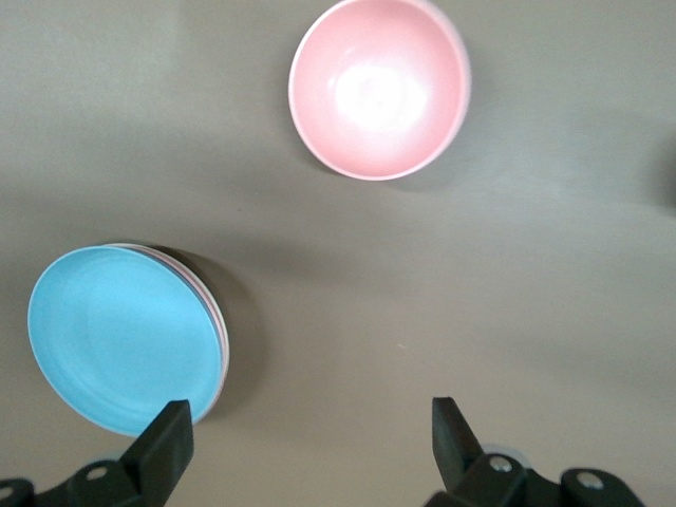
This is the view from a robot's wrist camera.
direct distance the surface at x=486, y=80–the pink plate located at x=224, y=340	0.344 meters.
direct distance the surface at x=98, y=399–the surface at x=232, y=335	0.156 meters.
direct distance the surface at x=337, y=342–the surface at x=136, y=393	0.219 meters.
